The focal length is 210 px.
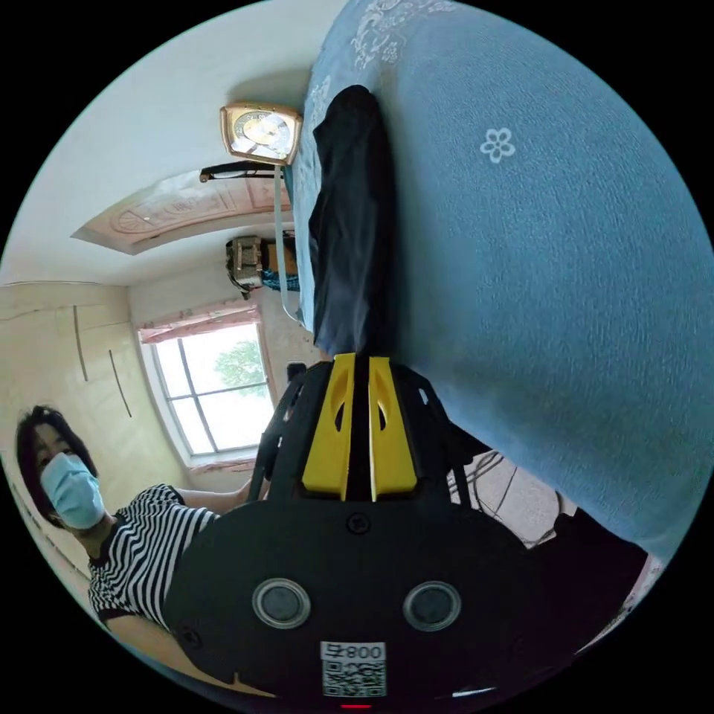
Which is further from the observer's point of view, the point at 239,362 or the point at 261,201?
the point at 239,362

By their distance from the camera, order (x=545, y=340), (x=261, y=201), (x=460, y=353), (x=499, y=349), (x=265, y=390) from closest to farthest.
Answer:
(x=545, y=340) < (x=499, y=349) < (x=460, y=353) < (x=261, y=201) < (x=265, y=390)

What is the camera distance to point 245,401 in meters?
3.781

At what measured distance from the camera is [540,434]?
7.3 cm

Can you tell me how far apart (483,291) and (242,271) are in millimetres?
2832

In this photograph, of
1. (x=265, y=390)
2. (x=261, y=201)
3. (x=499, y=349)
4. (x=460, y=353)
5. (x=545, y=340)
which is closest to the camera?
(x=545, y=340)

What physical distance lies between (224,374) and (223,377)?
0.067m

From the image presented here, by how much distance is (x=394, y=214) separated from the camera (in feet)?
0.506

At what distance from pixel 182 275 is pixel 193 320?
0.794 m

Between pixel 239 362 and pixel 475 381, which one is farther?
pixel 239 362

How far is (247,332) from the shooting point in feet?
11.120

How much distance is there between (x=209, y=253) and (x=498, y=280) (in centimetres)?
353.1

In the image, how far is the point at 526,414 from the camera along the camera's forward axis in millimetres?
81

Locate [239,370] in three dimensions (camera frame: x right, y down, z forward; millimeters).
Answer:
(-2281, 157, 3576)

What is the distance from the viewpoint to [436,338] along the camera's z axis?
0.140 metres

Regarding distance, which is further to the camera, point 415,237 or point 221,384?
point 221,384

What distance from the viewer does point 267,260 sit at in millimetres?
2417

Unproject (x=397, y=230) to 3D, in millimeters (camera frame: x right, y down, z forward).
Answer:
(33, -113, 158)

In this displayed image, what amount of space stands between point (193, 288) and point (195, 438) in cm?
322.7

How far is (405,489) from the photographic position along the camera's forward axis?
0.059 meters

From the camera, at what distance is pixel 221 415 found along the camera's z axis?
3.700 metres

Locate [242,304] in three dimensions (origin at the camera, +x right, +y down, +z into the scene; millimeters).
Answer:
(-1937, -944, 3058)

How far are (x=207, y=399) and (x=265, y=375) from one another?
1425 mm
